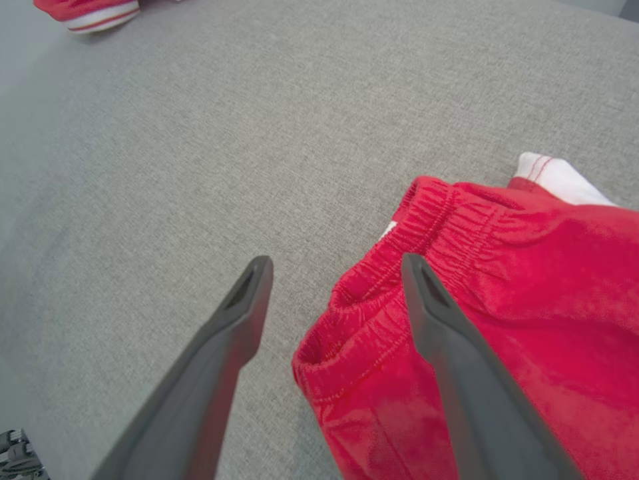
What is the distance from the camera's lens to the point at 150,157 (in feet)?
0.811

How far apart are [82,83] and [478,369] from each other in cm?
40.5

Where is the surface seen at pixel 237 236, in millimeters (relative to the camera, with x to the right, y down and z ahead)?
(-50, -2, 201)

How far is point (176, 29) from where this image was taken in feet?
1.021

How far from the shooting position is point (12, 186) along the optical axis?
0.283 meters

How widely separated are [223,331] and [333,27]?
0.266 m

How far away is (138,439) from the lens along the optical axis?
0.056 meters

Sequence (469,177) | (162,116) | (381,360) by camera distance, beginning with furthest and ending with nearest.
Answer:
1. (162,116)
2. (469,177)
3. (381,360)

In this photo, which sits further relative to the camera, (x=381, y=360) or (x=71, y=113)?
(x=71, y=113)

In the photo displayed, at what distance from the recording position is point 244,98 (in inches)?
9.71

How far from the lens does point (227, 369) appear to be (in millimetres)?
74

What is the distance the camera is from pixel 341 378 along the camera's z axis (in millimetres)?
142

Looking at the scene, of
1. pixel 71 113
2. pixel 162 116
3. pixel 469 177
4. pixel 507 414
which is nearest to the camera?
pixel 507 414

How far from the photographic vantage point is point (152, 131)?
25.8 centimetres

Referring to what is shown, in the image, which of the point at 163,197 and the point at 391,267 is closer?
the point at 391,267

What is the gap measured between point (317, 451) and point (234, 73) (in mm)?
264

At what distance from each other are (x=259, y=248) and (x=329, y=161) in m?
0.070

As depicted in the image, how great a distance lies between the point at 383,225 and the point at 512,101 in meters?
0.114

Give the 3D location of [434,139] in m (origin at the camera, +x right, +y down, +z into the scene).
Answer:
(0.069, -0.061, 0.195)

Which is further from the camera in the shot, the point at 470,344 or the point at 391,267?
the point at 391,267

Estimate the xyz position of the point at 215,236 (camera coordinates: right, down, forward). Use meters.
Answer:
(-0.064, -0.002, 0.205)

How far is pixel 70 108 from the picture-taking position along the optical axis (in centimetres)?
30.3

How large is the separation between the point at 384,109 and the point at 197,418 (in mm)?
203
